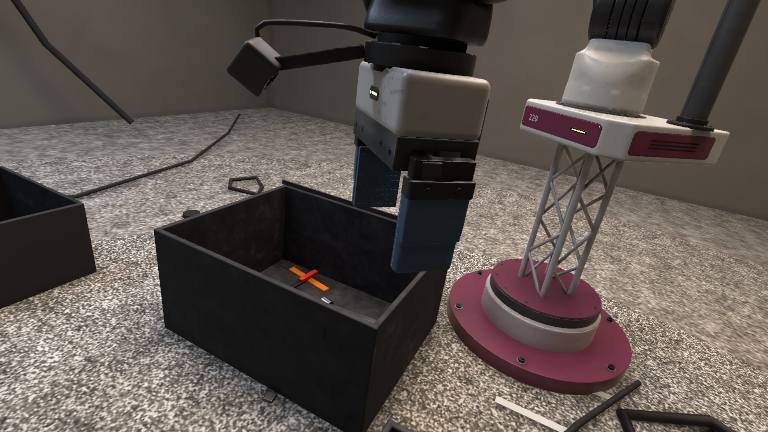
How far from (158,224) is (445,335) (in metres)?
1.228

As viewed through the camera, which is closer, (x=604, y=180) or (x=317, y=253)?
(x=604, y=180)

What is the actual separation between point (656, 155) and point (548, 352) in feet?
1.938

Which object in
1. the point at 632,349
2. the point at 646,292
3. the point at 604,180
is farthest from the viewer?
the point at 646,292

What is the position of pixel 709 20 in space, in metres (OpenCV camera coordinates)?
(2.204, -1.324, 2.610)

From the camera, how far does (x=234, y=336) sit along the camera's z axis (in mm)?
911

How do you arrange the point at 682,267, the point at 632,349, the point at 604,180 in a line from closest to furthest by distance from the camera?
the point at 604,180
the point at 632,349
the point at 682,267

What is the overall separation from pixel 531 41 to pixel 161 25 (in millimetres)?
3028

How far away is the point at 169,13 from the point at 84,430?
3.430m

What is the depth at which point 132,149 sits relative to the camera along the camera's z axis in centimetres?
242.9

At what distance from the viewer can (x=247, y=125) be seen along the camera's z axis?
3.482 meters

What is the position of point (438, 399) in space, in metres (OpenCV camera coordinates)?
(0.134, 0.451, 0.946)

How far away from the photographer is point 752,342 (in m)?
1.345

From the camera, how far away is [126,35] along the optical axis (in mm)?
2959

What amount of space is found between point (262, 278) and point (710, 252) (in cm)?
238.2

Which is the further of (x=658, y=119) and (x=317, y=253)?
(x=317, y=253)

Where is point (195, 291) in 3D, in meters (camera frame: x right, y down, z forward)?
(-0.455, 0.182, 0.930)

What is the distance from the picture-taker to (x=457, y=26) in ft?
0.677

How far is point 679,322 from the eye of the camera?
4.603 feet

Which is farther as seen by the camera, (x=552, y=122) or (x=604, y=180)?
(x=604, y=180)

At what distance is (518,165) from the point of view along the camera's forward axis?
3399 millimetres

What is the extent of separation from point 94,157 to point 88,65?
1.071 m

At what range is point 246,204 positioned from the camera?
46.34 inches
